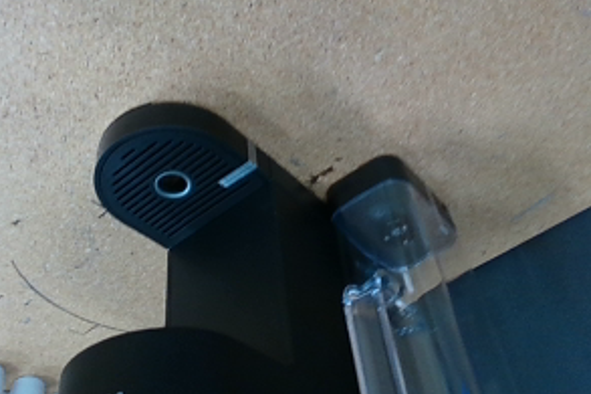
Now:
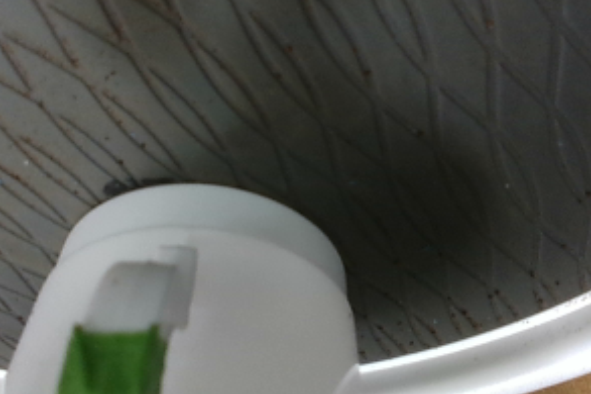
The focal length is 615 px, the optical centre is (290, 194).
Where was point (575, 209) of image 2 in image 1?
out of view
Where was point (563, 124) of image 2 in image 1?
out of view
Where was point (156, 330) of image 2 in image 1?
on the gripper
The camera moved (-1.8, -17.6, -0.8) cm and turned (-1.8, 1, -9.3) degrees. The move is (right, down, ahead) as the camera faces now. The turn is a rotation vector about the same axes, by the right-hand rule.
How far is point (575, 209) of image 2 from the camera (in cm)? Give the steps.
Same point in image 1: out of view, so can't triangulate
Depth ≈ 12.2 cm
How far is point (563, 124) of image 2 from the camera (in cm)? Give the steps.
Same point in image 1: out of view, so can't triangulate
Depth ≈ 10.7 cm
